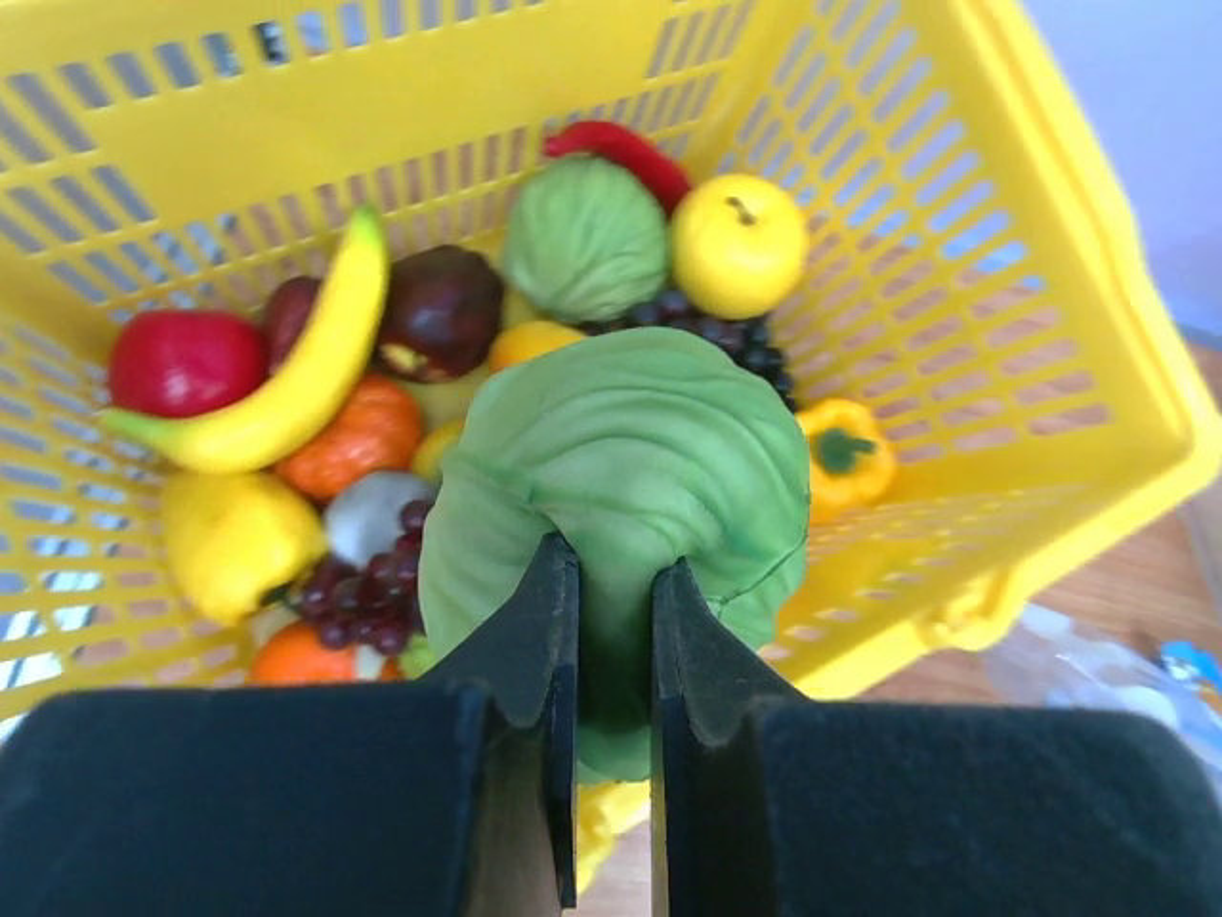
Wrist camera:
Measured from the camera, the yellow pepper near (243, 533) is 36.0 cm away.
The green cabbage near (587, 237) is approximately 9.0 cm in width.
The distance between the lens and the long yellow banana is 35.4 cm.
